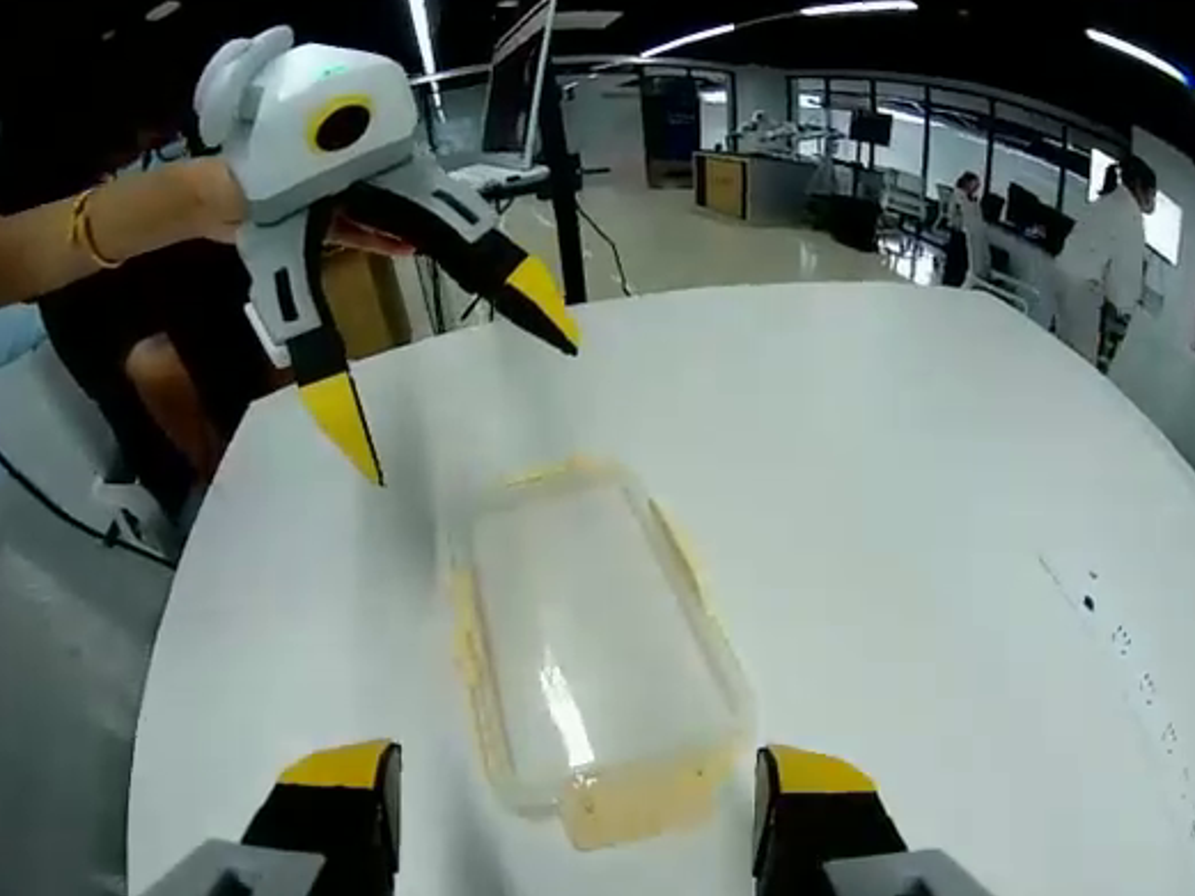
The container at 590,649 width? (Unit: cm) 11.4 cm
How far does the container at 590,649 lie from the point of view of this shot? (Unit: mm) 205 mm
